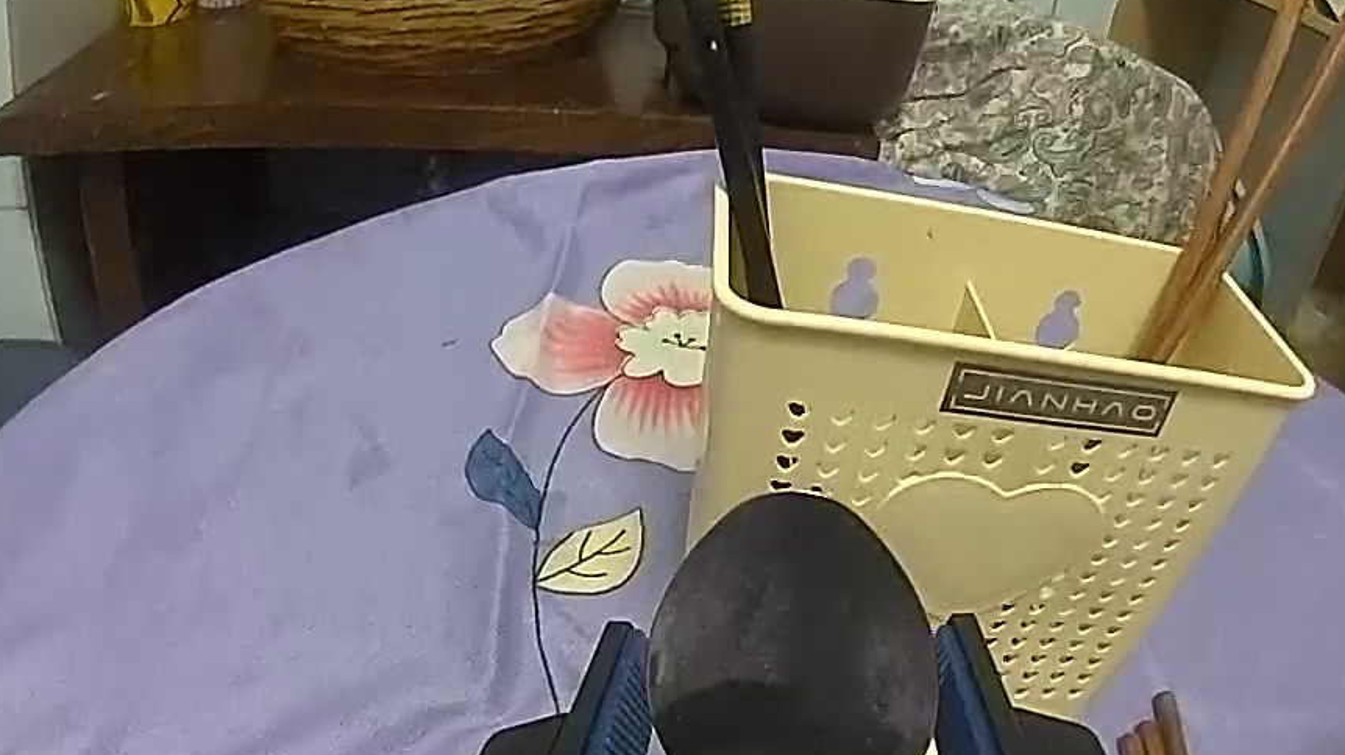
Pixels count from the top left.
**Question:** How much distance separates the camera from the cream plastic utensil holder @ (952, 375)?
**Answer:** about 19.0 cm

